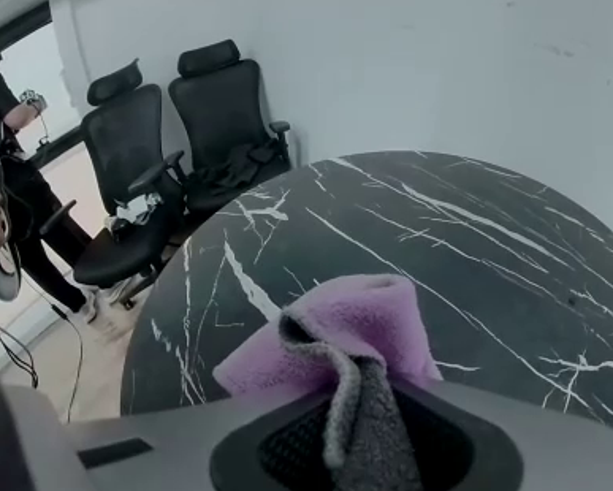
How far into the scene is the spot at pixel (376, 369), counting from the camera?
8.7cm.
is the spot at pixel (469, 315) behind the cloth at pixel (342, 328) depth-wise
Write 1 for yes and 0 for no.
1
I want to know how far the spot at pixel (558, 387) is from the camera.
12.2cm.
